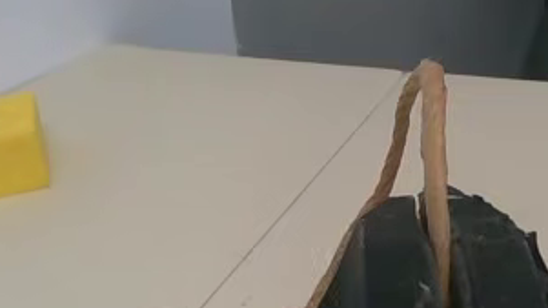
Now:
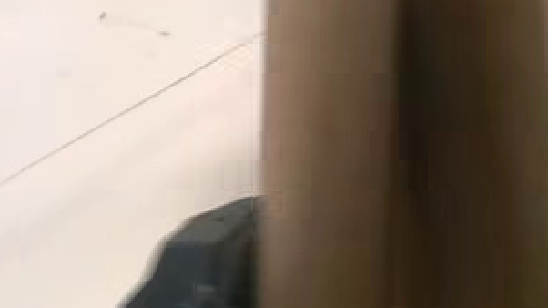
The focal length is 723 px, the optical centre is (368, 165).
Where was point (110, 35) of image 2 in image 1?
out of view
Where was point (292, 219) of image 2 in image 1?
moved
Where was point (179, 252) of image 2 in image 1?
on the gripper
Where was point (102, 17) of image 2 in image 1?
out of view
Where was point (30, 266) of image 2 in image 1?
out of view
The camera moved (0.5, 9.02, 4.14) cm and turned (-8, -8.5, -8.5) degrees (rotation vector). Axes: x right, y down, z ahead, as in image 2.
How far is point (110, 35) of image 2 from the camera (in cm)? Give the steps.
Same point in image 1: out of view, so can't triangulate
Depth by eye ≈ 38.0 cm
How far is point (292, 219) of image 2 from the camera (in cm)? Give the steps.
Same point in image 1: it moved, so can't triangulate
Depth by eye ≈ 7.3 cm
